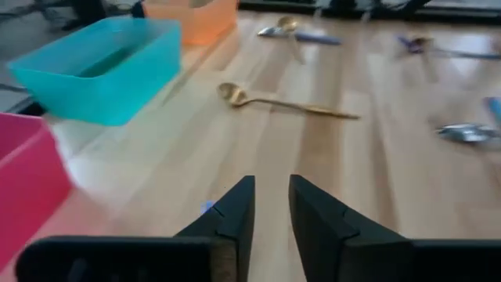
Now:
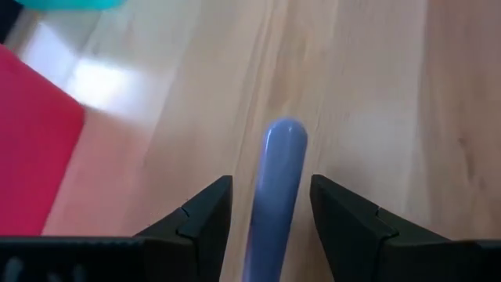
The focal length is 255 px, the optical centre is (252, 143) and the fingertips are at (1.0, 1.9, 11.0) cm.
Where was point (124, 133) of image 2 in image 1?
[98, 207]
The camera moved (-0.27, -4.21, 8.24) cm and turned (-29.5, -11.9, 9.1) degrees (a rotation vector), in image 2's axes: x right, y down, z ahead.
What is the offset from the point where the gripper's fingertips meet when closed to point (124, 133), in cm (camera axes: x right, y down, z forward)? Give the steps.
In image 1: (98, 207)
Lens distortion: small
Corrected for the turn = (98, 207) rotated by (29.5, 11.9, -9.1) degrees = (166, 91)
Disparity in x = 166 - 124 = 42 px
Pixels from centre = 166 - 252 = -86 px
Depth = (focal length * move right - pixels from centre * move ahead) / disparity = (255 * (-0.27) - (-86) * 8.24) / 42 = (-68.85 - (-708.64)) / 42 = 639.79 / 42 = 15.2 cm
Right of the camera = (x - centre x) * depth / focal length = (124 - 252) * 15.2 / 255 = -7.6 cm
Down from the camera = (y - centre y) * depth / focal length = (133 - 143) * 15.2 / 255 = -0.6 cm
Offset = (right, down, depth) - fingertips = (-7.6, -0.6, 15.2) - (1.0, 1.9, 11.0) = (-8.6, -2.5, 4.2) cm
Would the fingertips close on that exact spot? no
